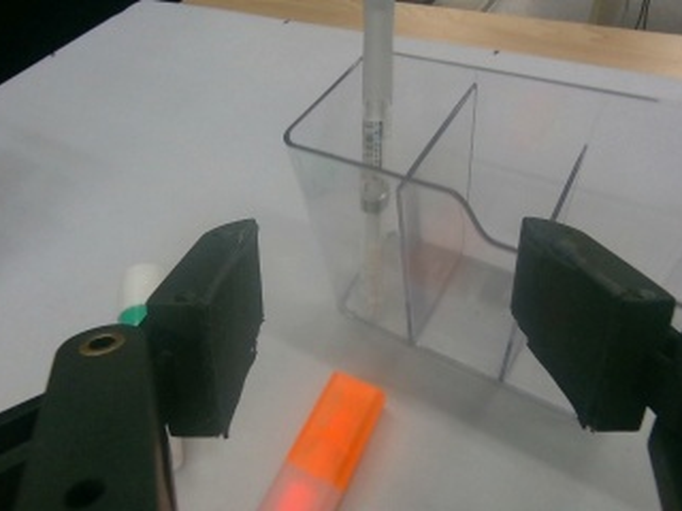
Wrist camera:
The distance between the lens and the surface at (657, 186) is 0.15 metres.
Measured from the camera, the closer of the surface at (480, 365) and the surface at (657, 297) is the surface at (657, 297).
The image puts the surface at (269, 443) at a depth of 0.19 metres.
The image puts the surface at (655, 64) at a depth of 0.35 metres.
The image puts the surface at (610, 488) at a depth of 0.16 metres.
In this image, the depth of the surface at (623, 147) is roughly 0.15 metres.
